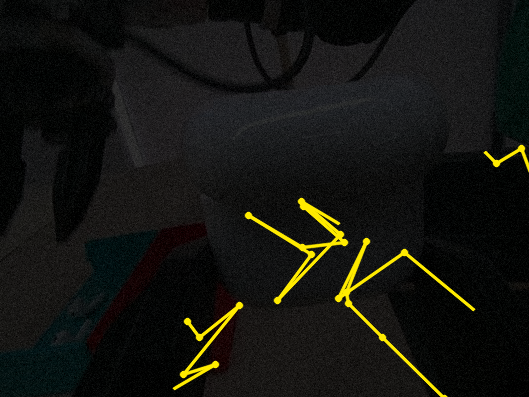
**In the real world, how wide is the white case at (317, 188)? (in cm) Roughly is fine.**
~5 centimeters.

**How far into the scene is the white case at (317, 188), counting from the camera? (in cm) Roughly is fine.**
~7 centimeters.

